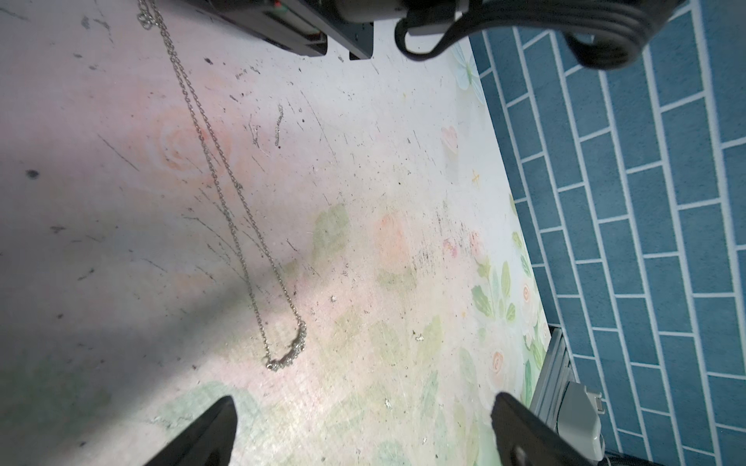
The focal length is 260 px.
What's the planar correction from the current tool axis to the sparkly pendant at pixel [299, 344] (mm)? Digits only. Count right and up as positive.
(-39, -31)

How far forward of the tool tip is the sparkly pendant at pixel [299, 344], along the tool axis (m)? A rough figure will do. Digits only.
0.05

